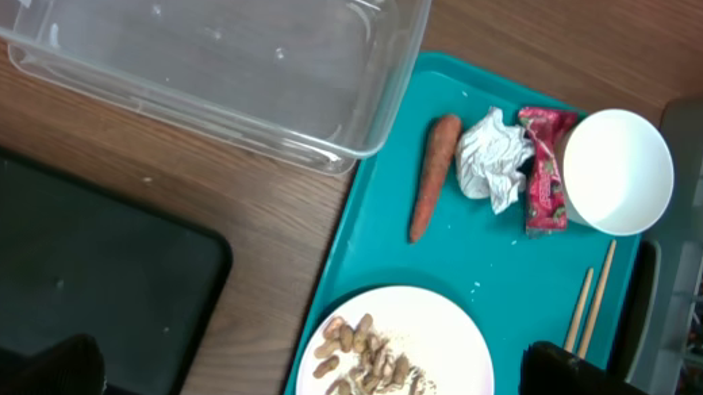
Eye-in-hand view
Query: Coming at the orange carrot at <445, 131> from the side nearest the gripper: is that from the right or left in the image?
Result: left
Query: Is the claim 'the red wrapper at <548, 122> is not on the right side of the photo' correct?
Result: no
